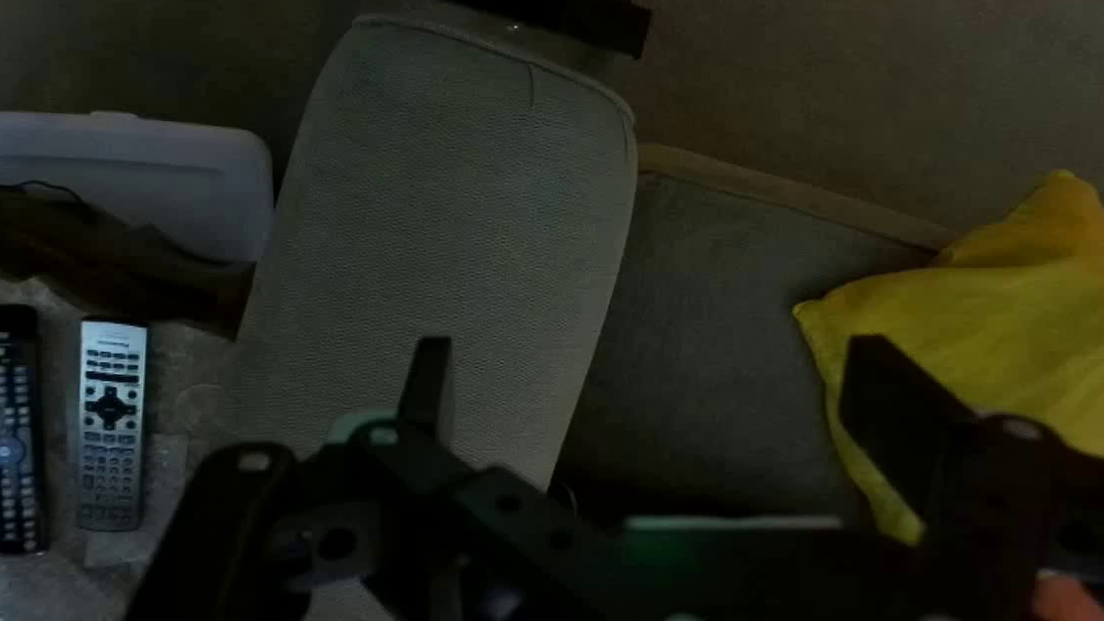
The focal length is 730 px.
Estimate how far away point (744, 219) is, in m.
0.802
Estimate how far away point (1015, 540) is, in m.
0.084
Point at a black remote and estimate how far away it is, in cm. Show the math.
Pixel: (9, 434)
Edge pixels: (4, 305), (14, 554)
Span in pixels = sqrt((14 - 4)**2 + (554 - 305)**2) = 249 px
Actual span ~ 20.9 cm
Distance from the camera = focal length * actual span / span in pixels = 730 * 20.9 / 249 = 61.3 cm
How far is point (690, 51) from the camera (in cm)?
113.7
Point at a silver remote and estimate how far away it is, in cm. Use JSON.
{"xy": [112, 424], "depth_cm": 60.5}
